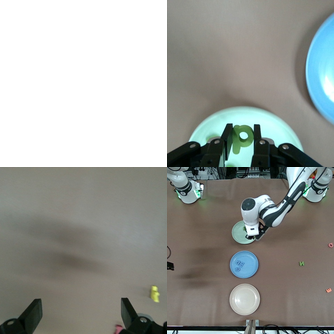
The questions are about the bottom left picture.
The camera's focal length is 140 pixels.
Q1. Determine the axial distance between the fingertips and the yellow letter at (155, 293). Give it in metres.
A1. 0.155 metres

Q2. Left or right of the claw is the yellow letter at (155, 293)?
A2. right

